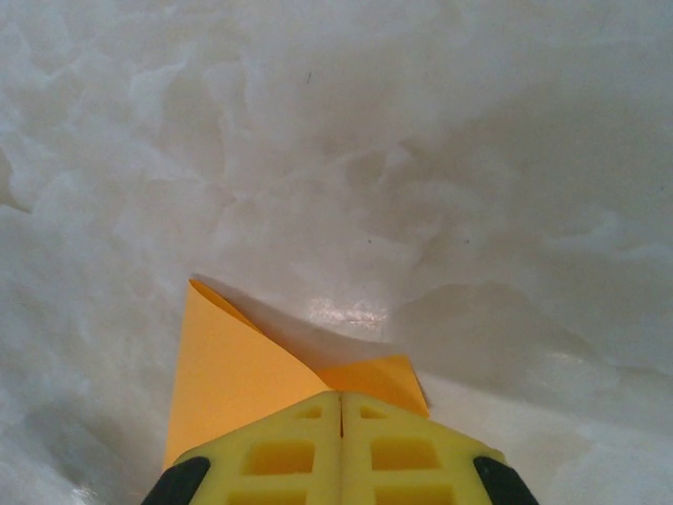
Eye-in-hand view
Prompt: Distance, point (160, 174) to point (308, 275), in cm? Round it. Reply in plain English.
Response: Measured point to point, point (160, 174) and point (308, 275) are 5 cm apart.

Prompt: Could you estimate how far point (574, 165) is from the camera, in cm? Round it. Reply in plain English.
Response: The camera is separated from point (574, 165) by 7 cm.

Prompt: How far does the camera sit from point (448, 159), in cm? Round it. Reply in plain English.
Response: Point (448, 159) has a depth from the camera of 8 cm.

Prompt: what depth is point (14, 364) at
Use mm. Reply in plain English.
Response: Point (14, 364) is at a depth of 200 mm.

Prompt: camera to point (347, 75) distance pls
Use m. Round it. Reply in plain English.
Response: The range from the camera to point (347, 75) is 0.09 m.

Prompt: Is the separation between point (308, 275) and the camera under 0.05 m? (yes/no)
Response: no

